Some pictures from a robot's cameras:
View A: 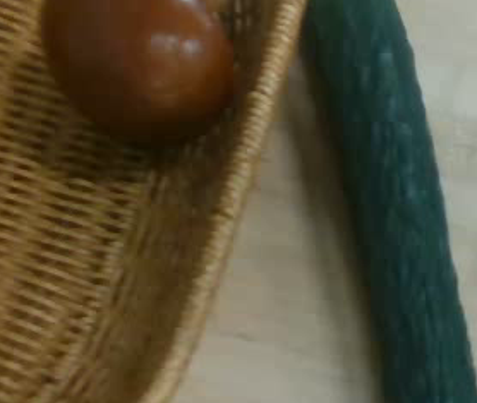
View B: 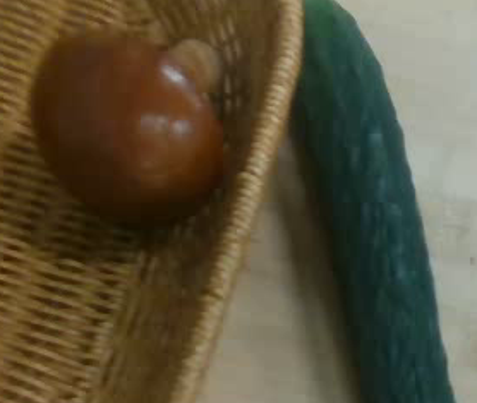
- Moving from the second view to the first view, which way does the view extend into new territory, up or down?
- Down
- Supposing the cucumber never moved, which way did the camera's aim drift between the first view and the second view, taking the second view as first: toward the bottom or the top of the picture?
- The bottom
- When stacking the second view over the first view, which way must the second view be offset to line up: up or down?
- Up
